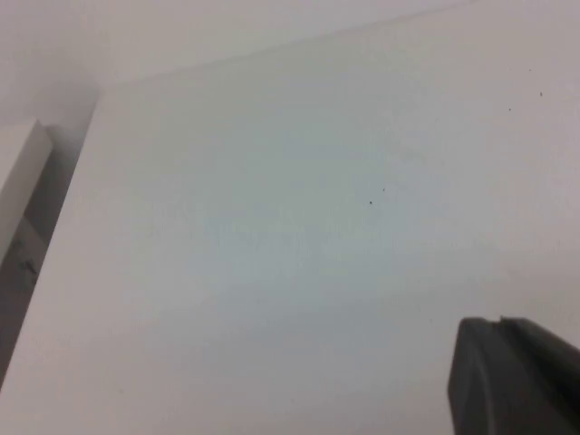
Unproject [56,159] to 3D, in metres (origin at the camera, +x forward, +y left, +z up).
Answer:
(0.670, 0.284, 0.077)

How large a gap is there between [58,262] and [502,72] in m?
0.40

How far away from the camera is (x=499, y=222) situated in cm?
34.9

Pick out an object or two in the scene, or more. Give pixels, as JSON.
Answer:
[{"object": "white block", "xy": [20, 178]}]

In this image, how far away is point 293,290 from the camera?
0.35m

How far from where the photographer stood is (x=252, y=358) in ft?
1.06

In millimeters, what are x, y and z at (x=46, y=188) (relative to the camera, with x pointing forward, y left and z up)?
(693, 306, 44)

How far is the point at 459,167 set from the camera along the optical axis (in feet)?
1.30

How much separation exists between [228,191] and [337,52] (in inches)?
8.83

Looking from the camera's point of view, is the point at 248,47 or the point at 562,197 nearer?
the point at 562,197

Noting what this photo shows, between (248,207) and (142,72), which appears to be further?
(142,72)

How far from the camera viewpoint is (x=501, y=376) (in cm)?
8.9

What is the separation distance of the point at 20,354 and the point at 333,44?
421mm

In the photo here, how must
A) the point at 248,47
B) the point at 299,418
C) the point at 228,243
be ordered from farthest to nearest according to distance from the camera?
the point at 248,47 → the point at 228,243 → the point at 299,418

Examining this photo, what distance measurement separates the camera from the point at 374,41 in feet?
1.88

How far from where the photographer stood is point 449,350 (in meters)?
0.29

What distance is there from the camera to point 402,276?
1.104 ft

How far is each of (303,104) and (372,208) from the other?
0.557ft
